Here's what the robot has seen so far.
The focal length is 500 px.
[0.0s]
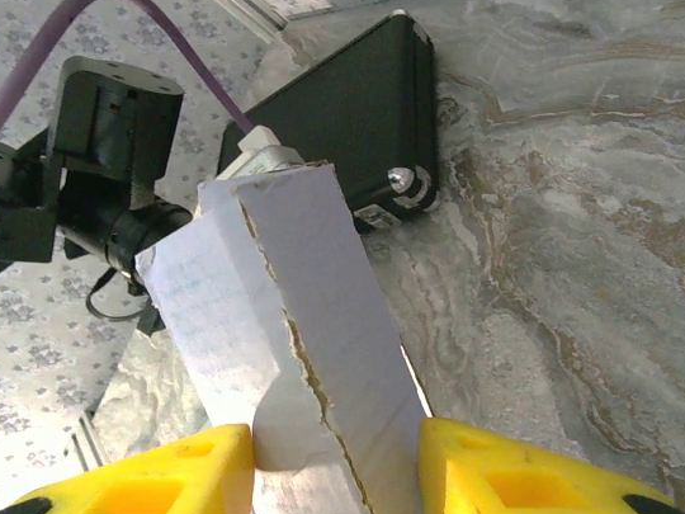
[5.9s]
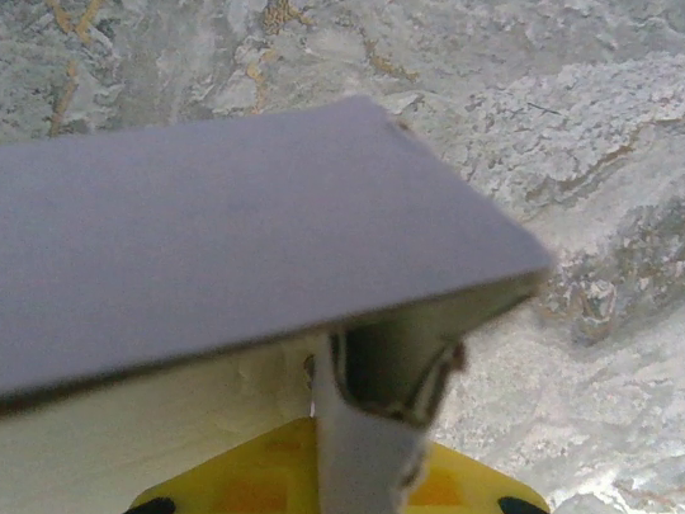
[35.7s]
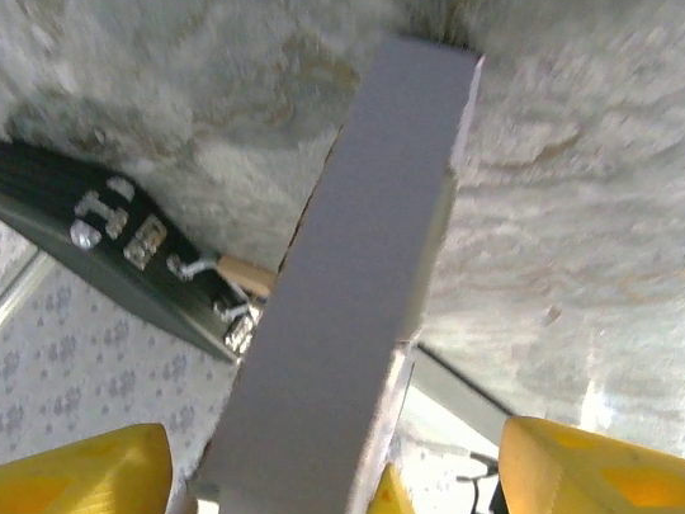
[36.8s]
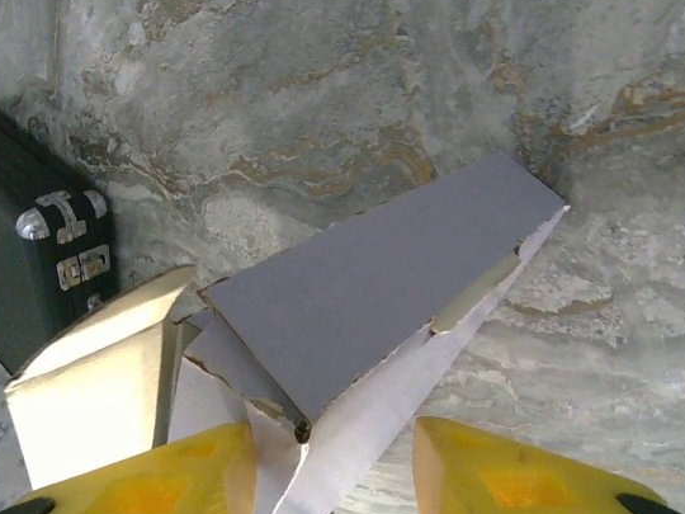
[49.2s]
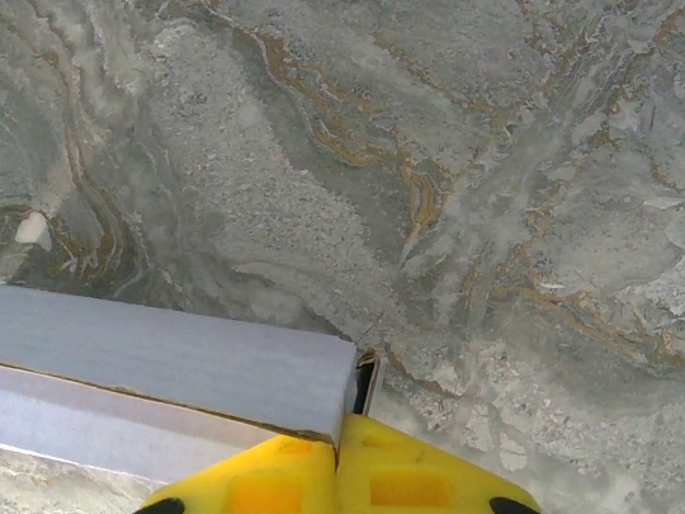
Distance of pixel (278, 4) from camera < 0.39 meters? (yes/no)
Yes
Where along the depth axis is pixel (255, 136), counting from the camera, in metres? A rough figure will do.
0.24
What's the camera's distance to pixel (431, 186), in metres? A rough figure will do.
0.23
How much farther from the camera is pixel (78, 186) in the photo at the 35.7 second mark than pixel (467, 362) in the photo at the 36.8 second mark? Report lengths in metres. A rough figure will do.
0.17
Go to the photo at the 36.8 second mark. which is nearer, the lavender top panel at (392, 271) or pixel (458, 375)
lavender top panel at (392, 271)
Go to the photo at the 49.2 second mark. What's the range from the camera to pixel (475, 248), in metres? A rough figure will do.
0.22
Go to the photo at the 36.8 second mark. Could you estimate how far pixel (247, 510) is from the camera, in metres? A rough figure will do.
0.09
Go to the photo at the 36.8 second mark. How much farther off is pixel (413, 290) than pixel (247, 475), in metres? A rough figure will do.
0.02
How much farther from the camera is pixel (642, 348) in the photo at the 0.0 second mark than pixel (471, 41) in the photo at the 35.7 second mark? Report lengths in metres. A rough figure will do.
0.16
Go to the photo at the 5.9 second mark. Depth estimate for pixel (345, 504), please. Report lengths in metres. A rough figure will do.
0.06
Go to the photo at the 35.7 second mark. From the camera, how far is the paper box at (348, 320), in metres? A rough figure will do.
0.12
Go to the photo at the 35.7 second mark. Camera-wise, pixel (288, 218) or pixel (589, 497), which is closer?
pixel (589, 497)
